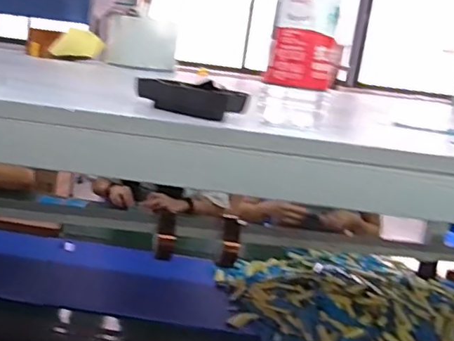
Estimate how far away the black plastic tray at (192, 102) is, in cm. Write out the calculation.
Edges: (136, 87), (245, 106)
Physical span ≈ 10.5 cm
Apparent span = √((245 - 136)² + (106 - 87)²) = 111 px
Focal length ≈ 550 px
Distance from the camera = focal length · physical span / apparent span = 550 · 10.5 / 111 = 52.0 cm
